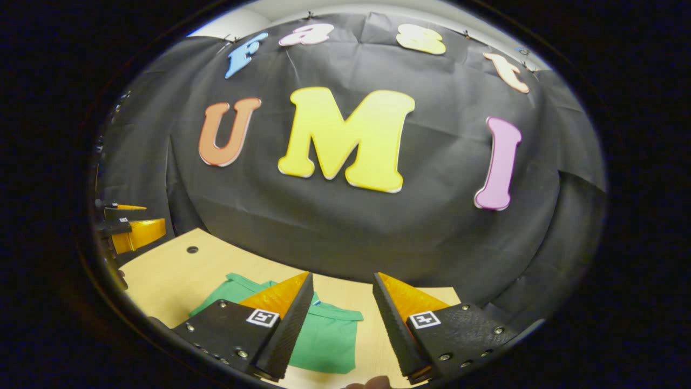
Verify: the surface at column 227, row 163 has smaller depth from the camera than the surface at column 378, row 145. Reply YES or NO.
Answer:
NO
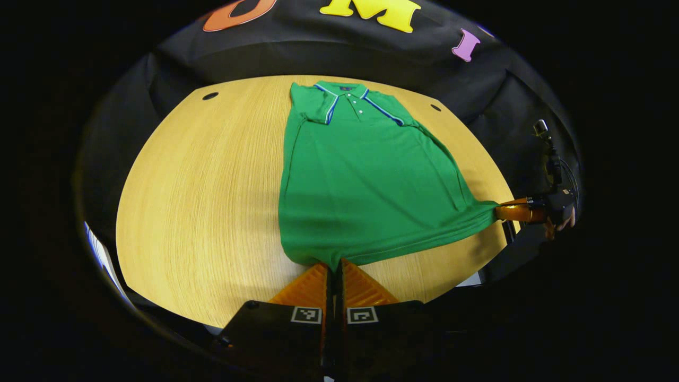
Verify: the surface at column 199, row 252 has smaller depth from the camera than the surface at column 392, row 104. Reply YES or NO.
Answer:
YES
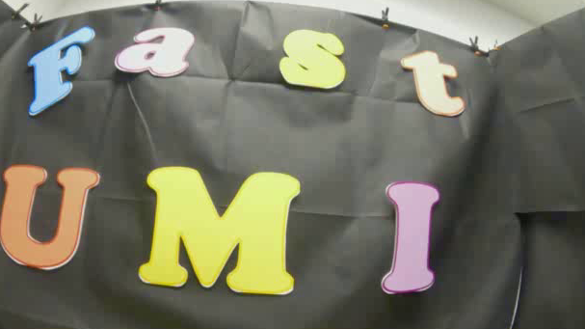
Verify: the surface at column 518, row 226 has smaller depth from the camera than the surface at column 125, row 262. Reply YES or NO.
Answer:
NO
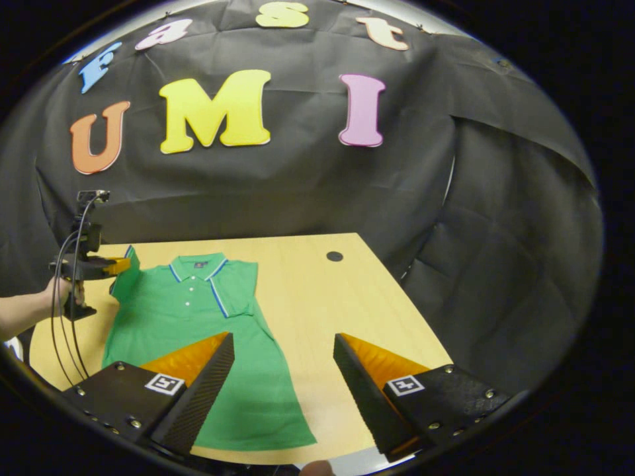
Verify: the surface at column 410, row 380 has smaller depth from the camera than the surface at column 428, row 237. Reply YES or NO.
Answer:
YES
